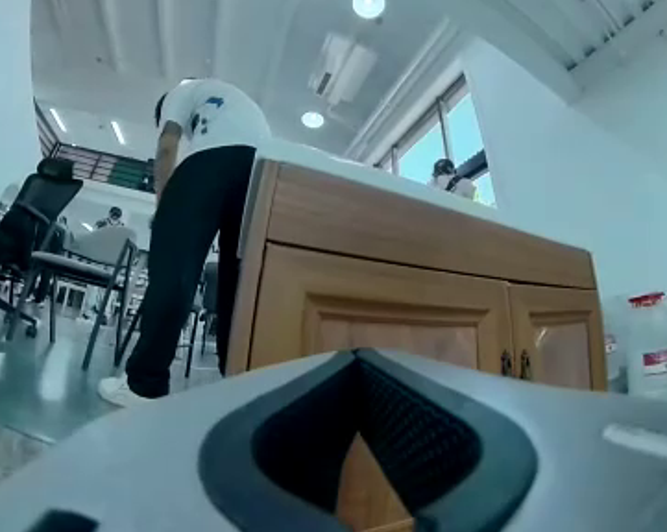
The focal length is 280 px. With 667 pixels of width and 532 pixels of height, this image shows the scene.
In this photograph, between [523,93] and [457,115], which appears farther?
[457,115]

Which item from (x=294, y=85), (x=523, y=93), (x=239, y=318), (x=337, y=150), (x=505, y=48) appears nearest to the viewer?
(x=239, y=318)

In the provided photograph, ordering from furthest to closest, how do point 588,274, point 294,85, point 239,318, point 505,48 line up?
1. point 294,85
2. point 505,48
3. point 588,274
4. point 239,318

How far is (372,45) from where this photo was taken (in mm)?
4339

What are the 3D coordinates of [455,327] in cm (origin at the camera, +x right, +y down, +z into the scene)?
(12.1, 6.5, 26.7)

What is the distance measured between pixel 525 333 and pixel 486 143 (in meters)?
3.635

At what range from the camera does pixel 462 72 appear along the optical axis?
379.5 cm

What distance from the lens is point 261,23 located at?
4.369 m

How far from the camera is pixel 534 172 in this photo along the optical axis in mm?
2419

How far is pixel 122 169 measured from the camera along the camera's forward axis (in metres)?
5.716

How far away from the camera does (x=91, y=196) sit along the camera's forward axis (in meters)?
5.329

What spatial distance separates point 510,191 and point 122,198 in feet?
25.018

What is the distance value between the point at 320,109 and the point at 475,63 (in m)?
4.085

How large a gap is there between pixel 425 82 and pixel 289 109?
375.6 centimetres

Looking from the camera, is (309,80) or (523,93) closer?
(523,93)

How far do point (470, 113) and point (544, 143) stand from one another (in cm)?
190.4

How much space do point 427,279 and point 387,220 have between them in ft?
0.226

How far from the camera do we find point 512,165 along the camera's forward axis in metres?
2.688

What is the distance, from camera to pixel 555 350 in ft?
1.056

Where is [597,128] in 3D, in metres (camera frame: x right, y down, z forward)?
(2.405, -1.149, 1.708)

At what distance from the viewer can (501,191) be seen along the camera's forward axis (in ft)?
9.312

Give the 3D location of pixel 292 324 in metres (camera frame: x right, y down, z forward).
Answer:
(-0.030, 0.044, 0.208)
